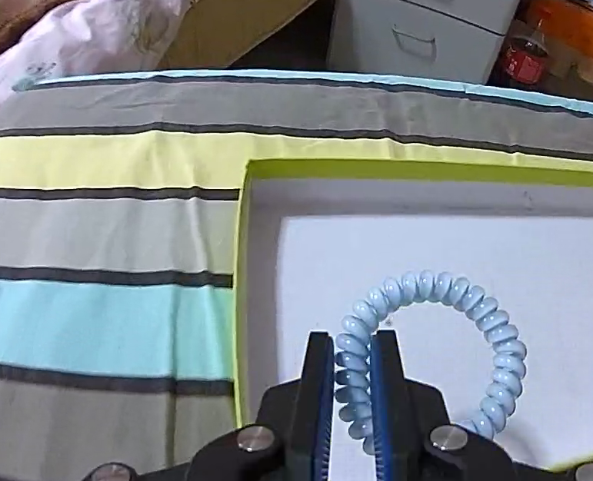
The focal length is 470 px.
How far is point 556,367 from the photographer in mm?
197

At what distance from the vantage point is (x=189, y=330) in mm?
200

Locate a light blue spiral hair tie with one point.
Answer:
(461,301)

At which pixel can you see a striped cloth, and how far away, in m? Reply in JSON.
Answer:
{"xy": [79, 256], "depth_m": 0.217}

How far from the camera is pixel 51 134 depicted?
0.871 feet

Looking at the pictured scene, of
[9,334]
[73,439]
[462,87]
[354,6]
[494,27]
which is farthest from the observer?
[354,6]

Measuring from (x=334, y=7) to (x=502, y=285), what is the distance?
948 millimetres

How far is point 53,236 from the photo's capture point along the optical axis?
223mm

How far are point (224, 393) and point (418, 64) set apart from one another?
38.68 inches

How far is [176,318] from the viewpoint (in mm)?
203

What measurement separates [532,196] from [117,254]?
8.95 inches

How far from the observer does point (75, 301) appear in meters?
0.203

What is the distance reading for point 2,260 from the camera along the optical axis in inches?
8.34

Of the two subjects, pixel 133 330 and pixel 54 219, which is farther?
pixel 54 219

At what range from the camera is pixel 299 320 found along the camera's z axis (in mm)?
205

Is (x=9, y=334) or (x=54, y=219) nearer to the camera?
(x=9, y=334)

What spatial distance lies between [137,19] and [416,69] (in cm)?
71.2

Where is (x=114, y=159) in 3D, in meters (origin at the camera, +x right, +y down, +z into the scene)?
(-0.106, -0.045, 0.256)

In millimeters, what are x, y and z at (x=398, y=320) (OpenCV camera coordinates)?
(46, 36, 207)
